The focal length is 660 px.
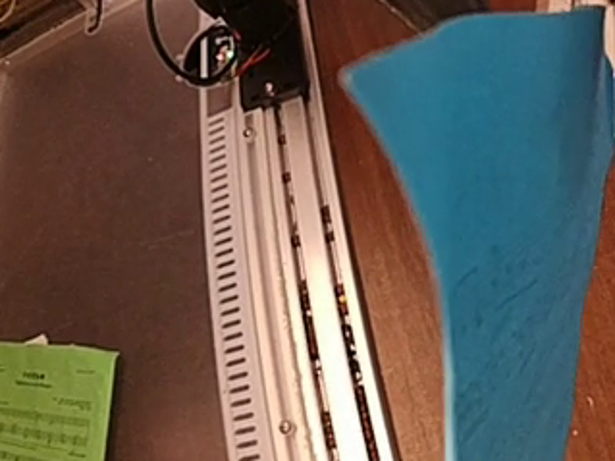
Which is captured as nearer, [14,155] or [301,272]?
[301,272]

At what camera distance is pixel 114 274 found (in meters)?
0.608

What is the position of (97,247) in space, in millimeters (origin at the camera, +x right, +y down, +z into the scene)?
(-209, 21, 632)

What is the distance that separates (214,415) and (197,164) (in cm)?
23.9

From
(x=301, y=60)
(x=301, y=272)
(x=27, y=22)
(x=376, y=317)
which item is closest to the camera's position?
(x=376, y=317)

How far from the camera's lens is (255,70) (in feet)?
2.069

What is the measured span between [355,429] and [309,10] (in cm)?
42.2

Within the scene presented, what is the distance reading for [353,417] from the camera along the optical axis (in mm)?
461

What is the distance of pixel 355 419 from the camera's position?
1.512 ft

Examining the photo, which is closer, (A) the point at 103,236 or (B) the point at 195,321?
(B) the point at 195,321

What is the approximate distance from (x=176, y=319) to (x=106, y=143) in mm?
239

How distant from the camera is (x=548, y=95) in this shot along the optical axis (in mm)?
88

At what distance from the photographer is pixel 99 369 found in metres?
0.553

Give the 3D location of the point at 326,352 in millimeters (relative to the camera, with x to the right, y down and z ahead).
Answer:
(13, 91, 491)

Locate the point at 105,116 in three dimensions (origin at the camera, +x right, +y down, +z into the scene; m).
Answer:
(-0.232, -0.122, 0.715)

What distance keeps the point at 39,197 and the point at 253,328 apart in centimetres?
33.6

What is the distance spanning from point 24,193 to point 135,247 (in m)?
0.207

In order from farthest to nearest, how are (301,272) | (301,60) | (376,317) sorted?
(301,60) → (301,272) → (376,317)

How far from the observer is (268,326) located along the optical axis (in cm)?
51.8

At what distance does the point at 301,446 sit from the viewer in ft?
1.522

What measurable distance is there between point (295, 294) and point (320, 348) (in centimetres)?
5.0

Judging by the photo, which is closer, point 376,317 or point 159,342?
point 376,317

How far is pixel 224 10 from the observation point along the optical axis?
585mm
